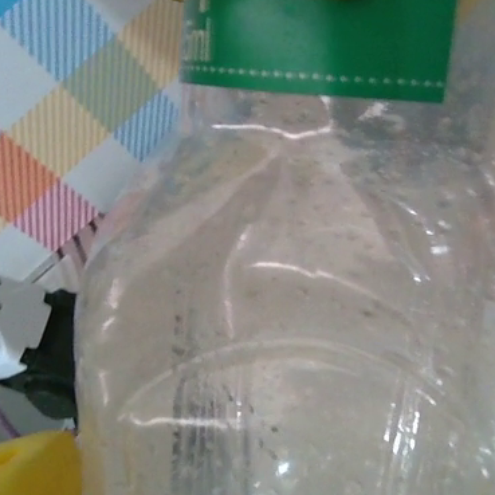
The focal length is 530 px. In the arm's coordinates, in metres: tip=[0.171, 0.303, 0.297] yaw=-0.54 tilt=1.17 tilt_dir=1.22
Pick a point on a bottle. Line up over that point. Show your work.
Bottle: at (405, 447)
Where the gripper would land: (349, 491)
Offset right in the picture: about 0.013 m
Offset up in the picture: about 0.008 m
Picture right, in the arm's axes = (cos(yaw), sin(yaw)) = (cos(-0.54), sin(-0.54)) = (0.858, -0.514)
Picture up, in the arm's axes = (-sin(yaw), cos(yaw)) = (0.514, 0.858)
Move = offset right * picture right + offset up * picture up = 0.013 * (0.858, -0.514) + 0.008 * (0.514, 0.858) = (0.015, 0.000) m
Target = tip + move = (0.171, 0.303) + (0.015, 0.000) = (0.186, 0.303) m
Length of the move = sqrt(0.015^2 + 0.000^2) = 0.015 m
Already lined up (within 0.02 m)? 0.015 < 0.02, so yes
